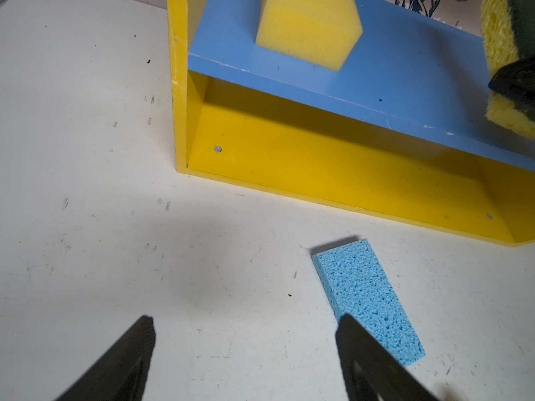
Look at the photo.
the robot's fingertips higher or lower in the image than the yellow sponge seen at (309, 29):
lower
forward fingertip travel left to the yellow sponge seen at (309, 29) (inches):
5.2
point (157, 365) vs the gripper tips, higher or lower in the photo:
lower
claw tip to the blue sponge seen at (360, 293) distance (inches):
7.8
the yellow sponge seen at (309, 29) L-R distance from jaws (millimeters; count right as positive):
+46
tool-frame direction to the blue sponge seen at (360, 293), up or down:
down
